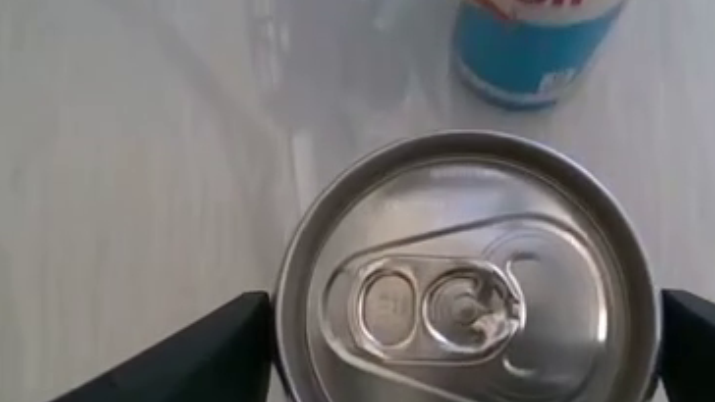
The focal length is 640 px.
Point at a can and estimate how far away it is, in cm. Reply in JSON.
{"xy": [466, 297], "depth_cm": 9.4}
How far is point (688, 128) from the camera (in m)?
0.221
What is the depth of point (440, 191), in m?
0.099
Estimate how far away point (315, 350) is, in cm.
9.4
